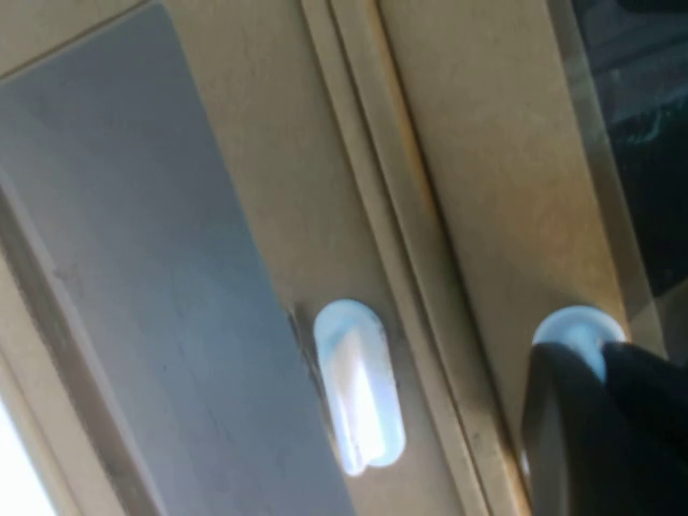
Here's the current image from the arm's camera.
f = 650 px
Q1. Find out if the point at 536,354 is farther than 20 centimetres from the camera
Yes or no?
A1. No.

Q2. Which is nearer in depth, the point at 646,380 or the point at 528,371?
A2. The point at 646,380.

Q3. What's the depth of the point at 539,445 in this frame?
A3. 10.5 centimetres.

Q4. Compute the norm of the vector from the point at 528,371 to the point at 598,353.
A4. 1.7 centimetres.

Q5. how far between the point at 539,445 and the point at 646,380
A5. 2.1 centimetres.

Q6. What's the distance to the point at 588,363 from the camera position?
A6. 9.6 centimetres.

